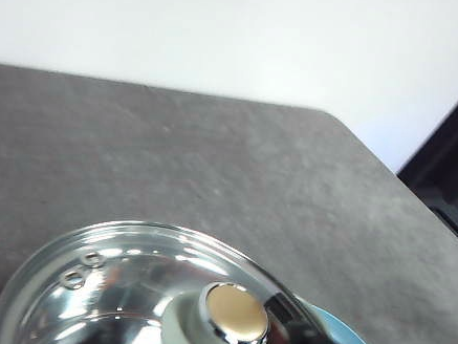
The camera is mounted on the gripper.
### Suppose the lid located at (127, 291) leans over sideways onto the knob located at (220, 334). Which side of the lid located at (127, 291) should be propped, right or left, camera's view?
right

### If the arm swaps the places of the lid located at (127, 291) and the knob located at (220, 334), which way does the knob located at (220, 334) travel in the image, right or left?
left

